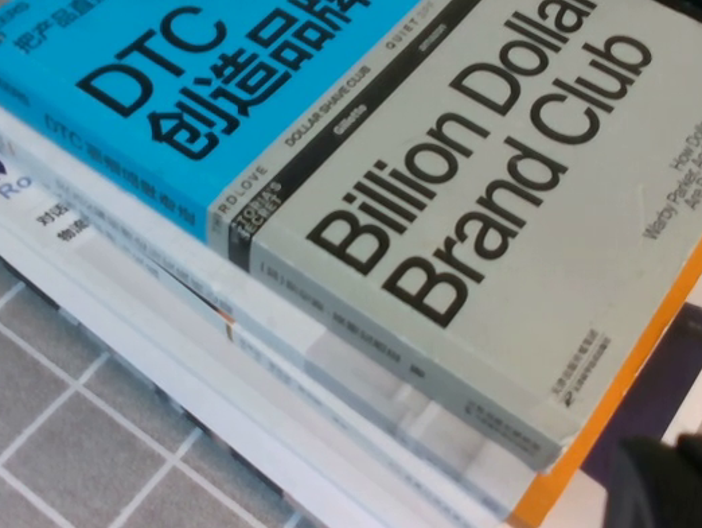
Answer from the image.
<question>How far back from the lens is point (94, 322)?</question>
<answer>27.7 centimetres</answer>
<question>Point (490, 208) to point (94, 322), how far?</question>
<answer>13.7 centimetres</answer>
<question>what is the distance from camera to point (584, 84) minus the distance to point (367, 523)</question>
<answer>3.7 centimetres</answer>
<question>What's the camera depth reading for point (652, 23)?</question>
<answer>30.0 centimetres</answer>
<question>How far back from the lens is point (490, 208)?</question>
<answer>25.3 centimetres</answer>
<question>Need depth of point (172, 302) from the camera.</question>
<answer>27.8 centimetres</answer>
